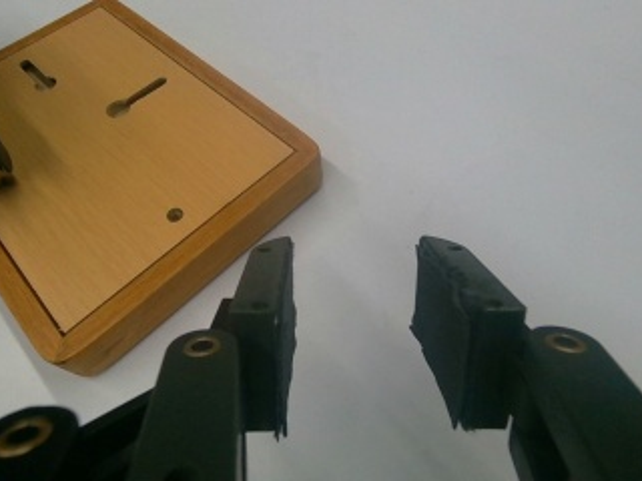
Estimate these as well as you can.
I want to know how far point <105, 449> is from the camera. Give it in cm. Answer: about 6.0 centimeters
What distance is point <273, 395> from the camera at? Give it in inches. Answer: about 2.9 inches
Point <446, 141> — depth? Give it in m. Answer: about 0.195 meters
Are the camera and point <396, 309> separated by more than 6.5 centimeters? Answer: yes
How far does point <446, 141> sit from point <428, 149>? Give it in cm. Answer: about 0.9 centimeters
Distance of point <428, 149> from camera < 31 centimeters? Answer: yes
